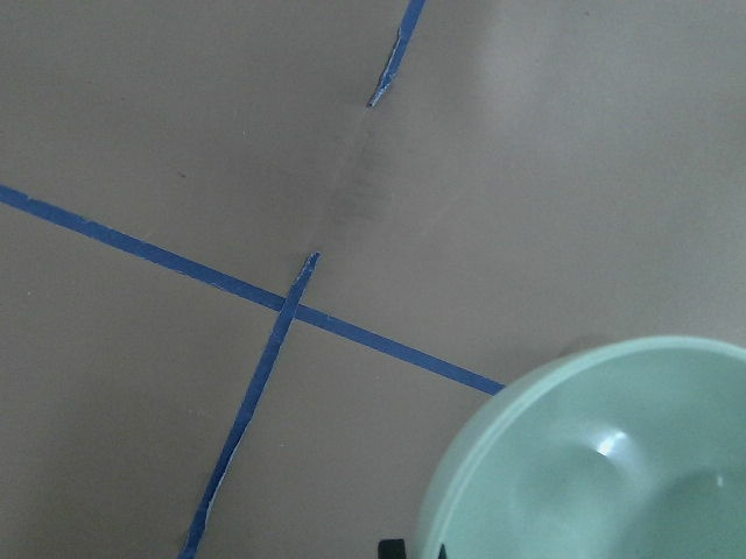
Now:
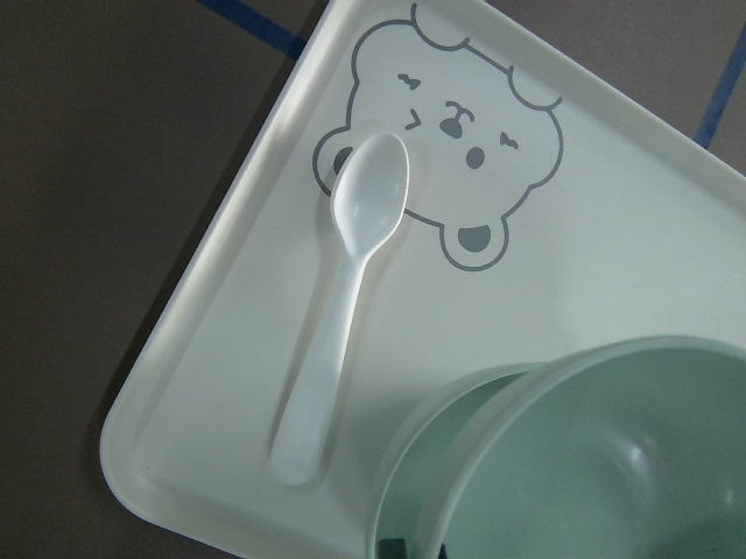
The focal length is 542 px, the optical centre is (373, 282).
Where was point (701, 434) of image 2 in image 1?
out of view
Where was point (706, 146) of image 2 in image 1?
out of view
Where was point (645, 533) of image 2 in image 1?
out of view
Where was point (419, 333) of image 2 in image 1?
out of view
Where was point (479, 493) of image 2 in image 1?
out of view
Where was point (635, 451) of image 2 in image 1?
out of view
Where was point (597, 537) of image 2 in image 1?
out of view
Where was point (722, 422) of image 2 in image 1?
out of view
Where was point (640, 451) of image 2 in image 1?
out of view
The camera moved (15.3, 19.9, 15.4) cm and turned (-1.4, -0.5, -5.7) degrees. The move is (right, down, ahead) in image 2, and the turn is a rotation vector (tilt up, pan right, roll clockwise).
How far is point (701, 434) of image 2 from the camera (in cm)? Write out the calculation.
Match in image 1: out of view, so can't triangulate
Depth by eye ≈ 19.6 cm
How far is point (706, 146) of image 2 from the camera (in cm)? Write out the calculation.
Match in image 1: out of view, so can't triangulate
Depth by eye ≈ 28.7 cm
